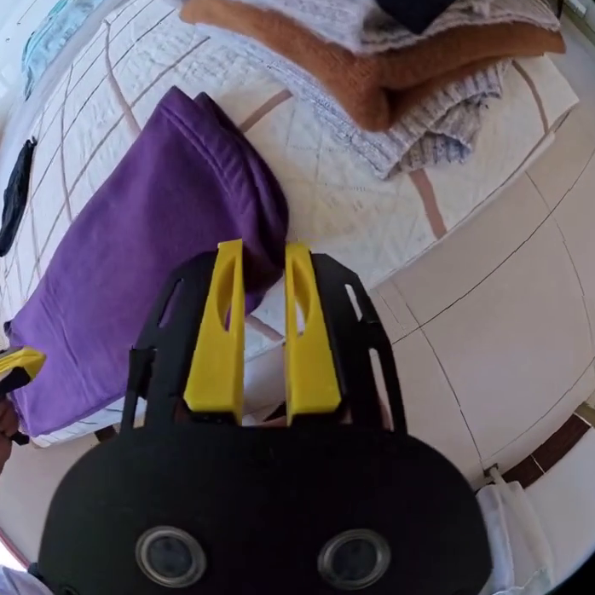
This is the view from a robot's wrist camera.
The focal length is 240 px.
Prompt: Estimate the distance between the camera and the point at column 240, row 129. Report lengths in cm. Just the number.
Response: 16.8

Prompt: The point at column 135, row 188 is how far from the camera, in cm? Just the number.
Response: 16.4

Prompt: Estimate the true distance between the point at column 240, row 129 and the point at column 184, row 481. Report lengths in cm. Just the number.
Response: 22.6

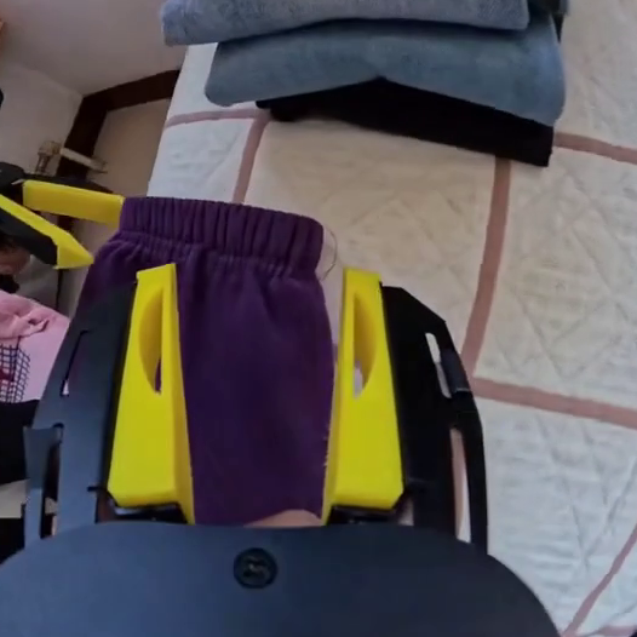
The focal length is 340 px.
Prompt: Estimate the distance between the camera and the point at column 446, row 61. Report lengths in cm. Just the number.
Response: 13.5

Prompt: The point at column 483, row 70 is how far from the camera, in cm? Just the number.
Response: 13.2

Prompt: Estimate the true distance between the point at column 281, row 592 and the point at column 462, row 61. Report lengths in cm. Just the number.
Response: 20.6

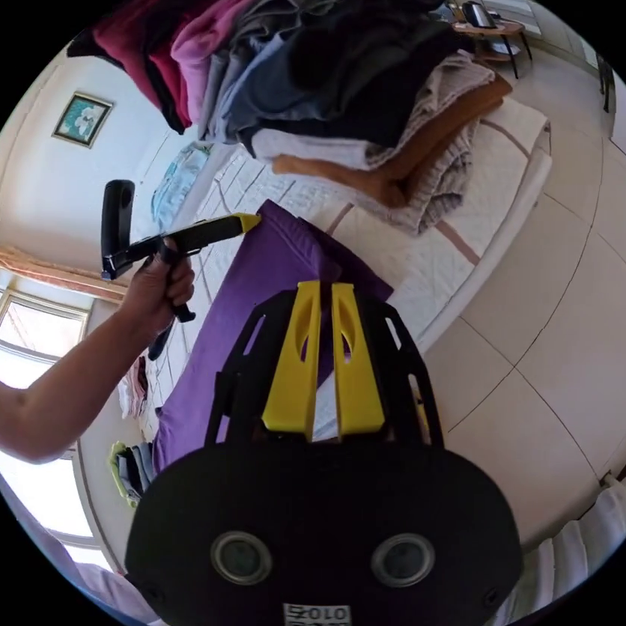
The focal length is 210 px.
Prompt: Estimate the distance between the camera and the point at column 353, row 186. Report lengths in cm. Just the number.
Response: 18.5

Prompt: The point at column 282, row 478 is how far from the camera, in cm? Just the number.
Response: 4.3

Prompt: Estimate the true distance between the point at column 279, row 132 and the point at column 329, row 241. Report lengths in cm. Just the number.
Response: 14.1

